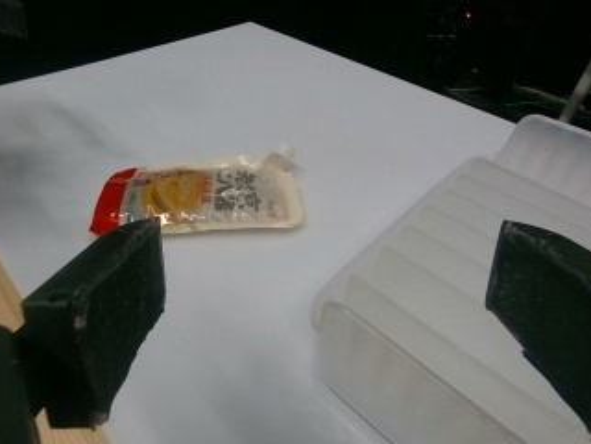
Find the distance between the surface at <466, 23> and the pouch near <200, 197>. Answer in a sentence.
Answer:
I get 194.5 centimeters.
Camera distance of the surface at <434, 37>? Tell me briefly.
Answer:
Around 176.2 centimeters.
please estimate depth for the pouch near <200, 197>
Tell me briefly.
Answer:
Approximately 32.0 centimeters.
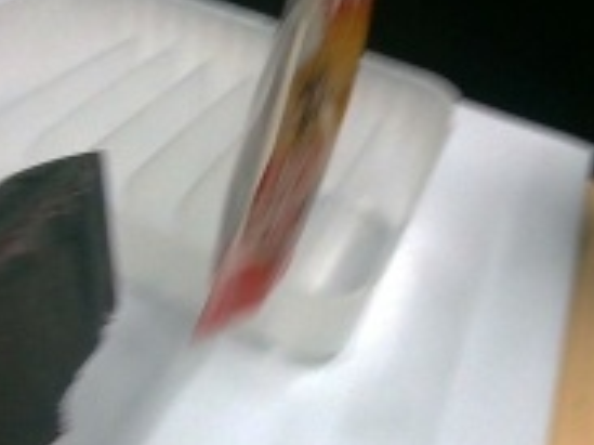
Find the distance between the pouch near <303, 89> and the surface at <4, 433>. Answer in a sentence.
Answer:
I get 10.9 centimeters.
Camera distance of the surface at <199, 368>? Tell me briefly.
Answer:
Around 32.1 centimeters.
please estimate depth for the pouch near <303, 89>
Tell me briefly.
Answer:
Approximately 16.5 centimeters.
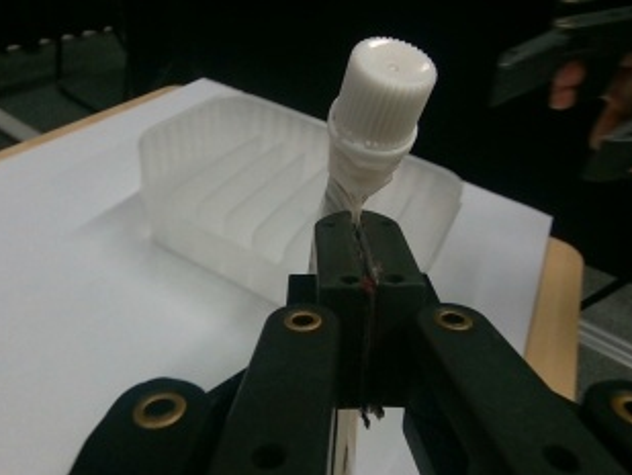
Find the distance between the surface at <68, 74> and the surface at <313, 371>. Answer in a sentence.
Answer:
I get 230.6 centimeters.
Camera distance of the surface at <313, 371>? Tell me briefly.
Answer:
Around 6.0 centimeters.
please estimate depth for the surface at <54, 41>
Tell me briefly.
Answer:
Approximately 214.1 centimeters.
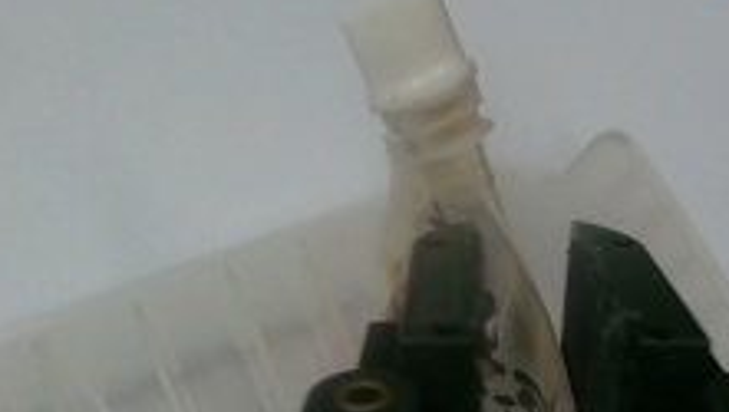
Find the distance between the spouted pouch near <519, 344> and the surface at <305, 262>. Answer in a sentence.
Answer:
I get 18.3 centimeters.
Camera distance of the spouted pouch near <519, 344>? Tell me briefly.
Answer:
Around 9.7 centimeters.
please estimate depth for the surface at <153, 225>
Tell me briefly.
Answer:
Approximately 27.9 centimeters.
